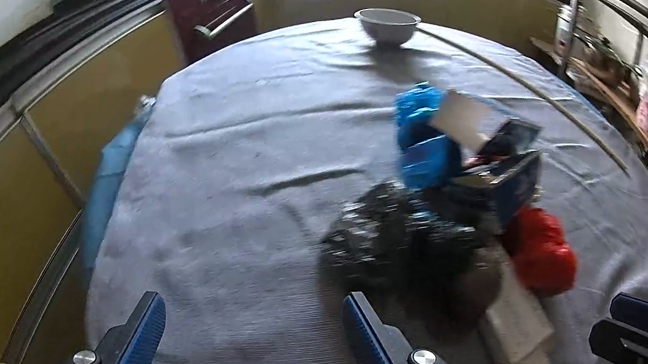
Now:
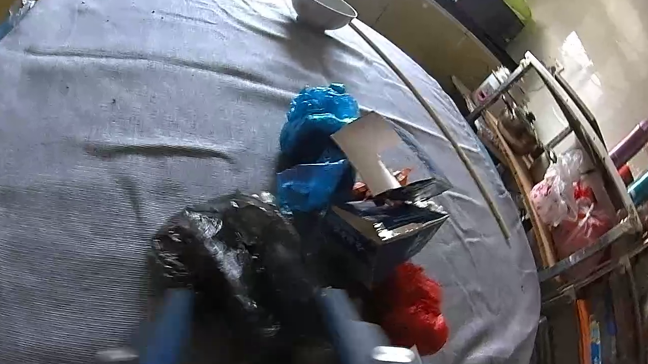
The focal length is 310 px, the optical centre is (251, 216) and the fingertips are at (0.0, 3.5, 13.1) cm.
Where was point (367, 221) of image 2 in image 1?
[475, 175]
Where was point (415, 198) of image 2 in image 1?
[516, 150]
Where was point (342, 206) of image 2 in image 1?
[458, 175]
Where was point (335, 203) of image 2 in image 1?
[452, 175]
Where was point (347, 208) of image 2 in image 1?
[461, 175]
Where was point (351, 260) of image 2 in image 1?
[478, 215]
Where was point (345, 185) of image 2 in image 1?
[455, 158]
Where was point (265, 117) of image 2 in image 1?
[379, 133]
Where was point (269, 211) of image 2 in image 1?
[401, 192]
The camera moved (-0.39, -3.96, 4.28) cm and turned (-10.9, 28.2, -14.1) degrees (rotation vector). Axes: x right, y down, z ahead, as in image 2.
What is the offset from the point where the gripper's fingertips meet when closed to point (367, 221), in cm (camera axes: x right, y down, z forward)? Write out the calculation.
Match in image 1: (475, 175)
Lens distortion: too large to triangulate
Depth by eye ≈ 17.4 cm
Right of the camera ≈ 6.9 cm
Down from the camera ≈ 0.3 cm
Offset = (right, down, depth) - fingertips = (6.9, 0.3, 17.4) - (0.0, 3.5, 13.1) = (6.9, -3.2, 4.3) cm
Between the fingers? no
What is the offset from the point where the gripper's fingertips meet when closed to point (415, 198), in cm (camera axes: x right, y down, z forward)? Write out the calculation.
Match in image 1: (516, 150)
Lens distortion: too large to triangulate
Depth by eye ≈ 17.9 cm
Right of the camera ≈ 10.5 cm
Down from the camera ≈ -1.2 cm
Offset = (right, down, depth) - fingertips = (10.5, -1.2, 17.9) - (0.0, 3.5, 13.1) = (10.5, -4.7, 4.8) cm
Between the fingers? no
